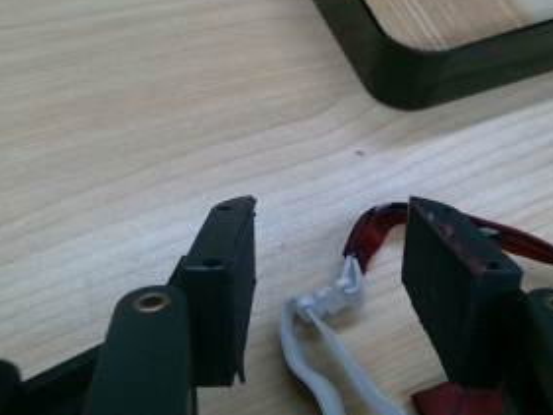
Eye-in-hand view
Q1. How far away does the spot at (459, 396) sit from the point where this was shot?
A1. Approx. 117 mm

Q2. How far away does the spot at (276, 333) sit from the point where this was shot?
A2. Approx. 129 mm

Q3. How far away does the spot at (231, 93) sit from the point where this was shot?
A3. Approx. 172 mm

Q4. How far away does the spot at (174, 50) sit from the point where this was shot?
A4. Approx. 183 mm

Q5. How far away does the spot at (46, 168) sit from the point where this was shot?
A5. Approx. 157 mm

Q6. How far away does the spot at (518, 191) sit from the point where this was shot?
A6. Approx. 151 mm

